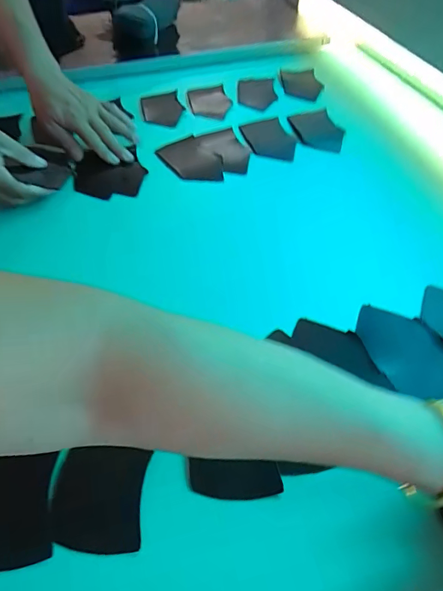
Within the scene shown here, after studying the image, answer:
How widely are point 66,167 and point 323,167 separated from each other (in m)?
0.396

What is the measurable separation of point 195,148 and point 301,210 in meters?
0.209

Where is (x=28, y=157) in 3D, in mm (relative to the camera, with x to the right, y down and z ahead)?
(-262, -187, 567)

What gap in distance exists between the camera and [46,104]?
0.647 metres

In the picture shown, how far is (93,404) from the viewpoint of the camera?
0.187m

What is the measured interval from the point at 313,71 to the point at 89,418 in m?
0.909

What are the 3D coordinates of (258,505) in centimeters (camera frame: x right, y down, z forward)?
(2.9, 16.4, 32.7)

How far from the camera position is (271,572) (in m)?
0.300

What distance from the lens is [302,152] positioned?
2.198 feet

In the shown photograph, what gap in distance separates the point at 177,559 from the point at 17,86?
34.88 inches

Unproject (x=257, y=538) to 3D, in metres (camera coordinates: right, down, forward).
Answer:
(0.027, 0.181, 0.313)

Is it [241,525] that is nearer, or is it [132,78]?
[241,525]

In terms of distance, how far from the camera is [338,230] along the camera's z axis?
0.745 metres

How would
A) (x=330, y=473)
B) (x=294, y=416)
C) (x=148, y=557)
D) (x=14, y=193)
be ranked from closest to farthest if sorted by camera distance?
(x=294, y=416) → (x=148, y=557) → (x=330, y=473) → (x=14, y=193)

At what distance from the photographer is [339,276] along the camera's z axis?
0.781 meters

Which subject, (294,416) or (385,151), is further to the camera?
(385,151)

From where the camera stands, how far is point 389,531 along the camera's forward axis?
309mm

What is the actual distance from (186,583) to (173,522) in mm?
40

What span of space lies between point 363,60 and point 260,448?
1.021 metres

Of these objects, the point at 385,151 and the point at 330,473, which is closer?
the point at 330,473

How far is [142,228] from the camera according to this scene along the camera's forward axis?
675 mm

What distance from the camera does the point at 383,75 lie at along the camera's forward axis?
96.6 centimetres

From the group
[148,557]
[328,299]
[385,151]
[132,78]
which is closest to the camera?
[148,557]
